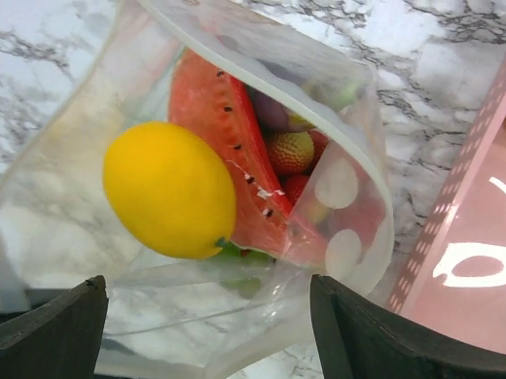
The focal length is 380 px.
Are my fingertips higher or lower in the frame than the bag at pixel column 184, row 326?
Higher.
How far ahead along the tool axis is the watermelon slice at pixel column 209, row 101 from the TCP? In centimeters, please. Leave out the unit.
11.7
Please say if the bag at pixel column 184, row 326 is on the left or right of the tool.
left
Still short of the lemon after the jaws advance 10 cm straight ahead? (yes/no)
No.
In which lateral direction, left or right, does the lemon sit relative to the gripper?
left
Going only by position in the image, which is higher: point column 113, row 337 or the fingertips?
The fingertips.
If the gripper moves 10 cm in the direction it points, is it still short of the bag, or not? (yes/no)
No.
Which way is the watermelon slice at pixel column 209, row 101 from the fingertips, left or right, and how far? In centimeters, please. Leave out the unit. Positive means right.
-0.2
